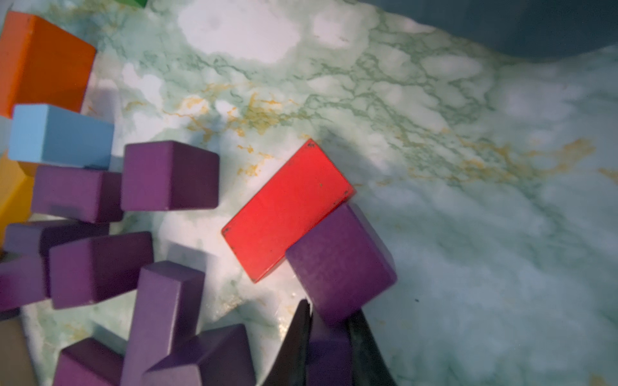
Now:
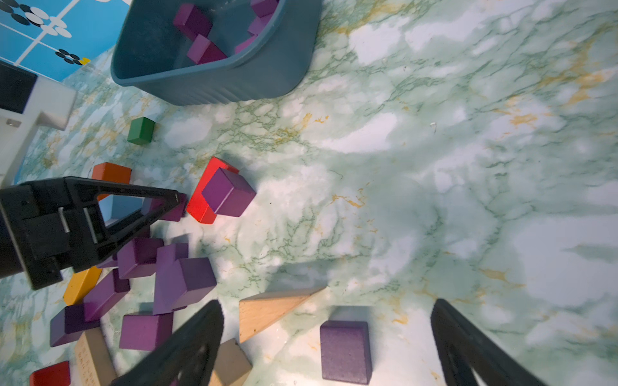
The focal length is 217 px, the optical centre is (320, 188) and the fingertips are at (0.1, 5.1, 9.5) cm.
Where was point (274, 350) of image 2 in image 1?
out of view
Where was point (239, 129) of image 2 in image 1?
[370, 85]
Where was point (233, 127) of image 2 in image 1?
[357, 72]
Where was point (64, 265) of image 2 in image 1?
out of view
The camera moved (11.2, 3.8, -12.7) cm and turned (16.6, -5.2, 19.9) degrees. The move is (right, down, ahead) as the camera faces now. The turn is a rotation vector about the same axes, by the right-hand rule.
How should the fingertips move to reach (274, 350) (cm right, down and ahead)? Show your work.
Same point in image 1: out of view, so can't triangulate
Estimated depth ≈ 17.0 cm
Right of the camera ≈ -3.6 cm
Down from the camera ≈ 11.9 cm
Offset = (right, down, depth) - fingertips = (-3.6, 11.9, 17.0) - (0.1, 5.1, 9.5) = (-3.7, 6.8, 7.5) cm
Between the fingers? no
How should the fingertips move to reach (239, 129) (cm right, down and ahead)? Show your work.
Same point in image 1: (370, 85)
Lens distortion: small
Corrected for the turn = (370, 85) rotated by (-16.6, 5.2, -19.9) degrees = (360, 139)
Parallax in x = 360 - 239 = 121 px
Pixels from centre = 360 - 320 = 40 px
Depth = (focal length * move right - pixels from centre * move ahead) / parallax = (217 * 11.2 - 40 * (-12.7)) / 121 = (2430.4 - (-508)) / 121 = 2938.4 / 121 = 24.3 cm
Right of the camera ≈ -9.2 cm
Down from the camera ≈ -6.2 cm
Offset = (right, down, depth) - fingertips = (-9.2, -6.2, 24.3) - (0.1, 5.1, 9.5) = (-9.3, -11.3, 14.8) cm
Between the fingers? no
